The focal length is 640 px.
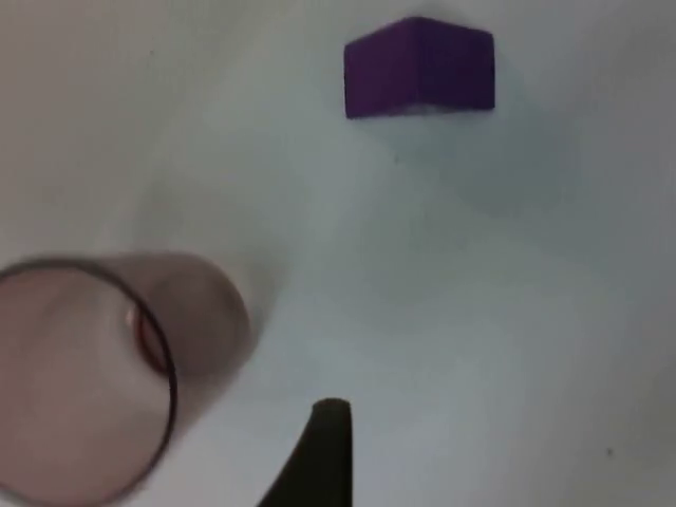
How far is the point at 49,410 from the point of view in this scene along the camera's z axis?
0.213 metres

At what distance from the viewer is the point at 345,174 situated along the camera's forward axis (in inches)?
10.47

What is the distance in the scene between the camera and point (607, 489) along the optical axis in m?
0.258

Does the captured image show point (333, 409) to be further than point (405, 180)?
No

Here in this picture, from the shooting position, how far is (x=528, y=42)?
0.255 metres

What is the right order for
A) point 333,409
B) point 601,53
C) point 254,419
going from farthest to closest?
point 254,419 > point 601,53 > point 333,409

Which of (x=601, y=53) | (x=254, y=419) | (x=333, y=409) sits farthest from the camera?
(x=254, y=419)

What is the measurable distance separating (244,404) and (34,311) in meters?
0.098

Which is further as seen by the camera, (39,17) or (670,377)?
(39,17)

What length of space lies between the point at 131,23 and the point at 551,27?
0.172 meters

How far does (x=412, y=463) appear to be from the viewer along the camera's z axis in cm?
26.8

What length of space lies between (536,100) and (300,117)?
0.094 meters

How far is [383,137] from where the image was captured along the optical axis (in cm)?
26.3

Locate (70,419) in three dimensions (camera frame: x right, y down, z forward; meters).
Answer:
(-0.089, 0.049, 0.217)

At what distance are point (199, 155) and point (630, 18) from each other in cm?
17.9

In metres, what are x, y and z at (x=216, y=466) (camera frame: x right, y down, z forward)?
(-0.052, 0.084, 0.279)

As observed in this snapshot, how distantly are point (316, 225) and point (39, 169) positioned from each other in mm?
125

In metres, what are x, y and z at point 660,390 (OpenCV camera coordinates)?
(0.127, 0.046, 0.254)

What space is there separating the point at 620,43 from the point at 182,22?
0.176 metres

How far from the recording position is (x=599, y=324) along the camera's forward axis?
25.6 cm

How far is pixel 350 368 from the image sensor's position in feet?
0.883

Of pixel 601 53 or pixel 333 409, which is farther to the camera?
pixel 601 53

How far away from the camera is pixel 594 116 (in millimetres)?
253
